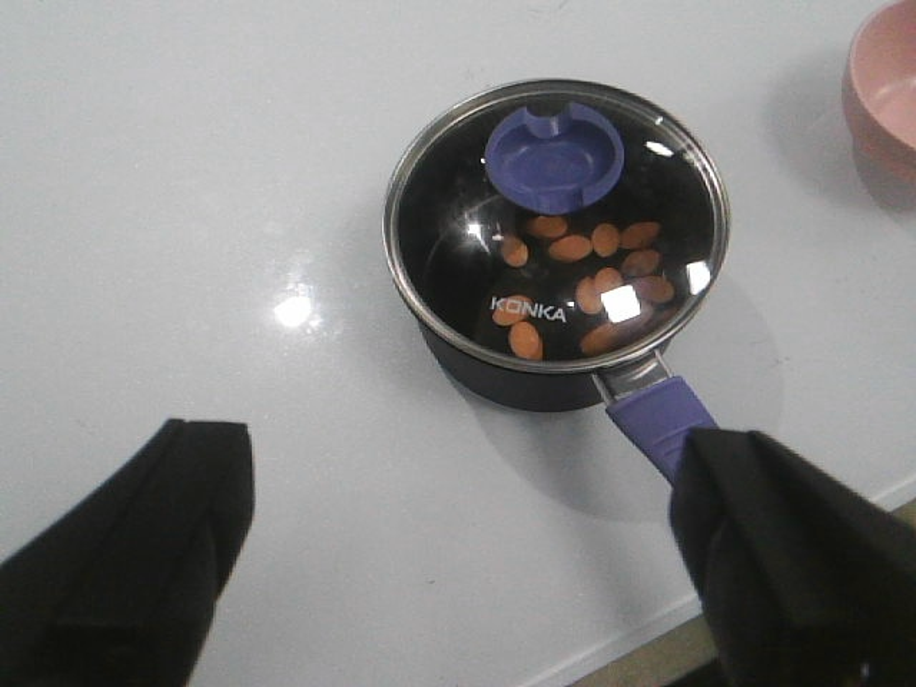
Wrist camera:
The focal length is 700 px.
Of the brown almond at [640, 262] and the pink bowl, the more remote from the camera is the pink bowl.
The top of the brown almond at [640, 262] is 81mm above the work surface.
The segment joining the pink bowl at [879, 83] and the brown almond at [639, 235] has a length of 232mm.
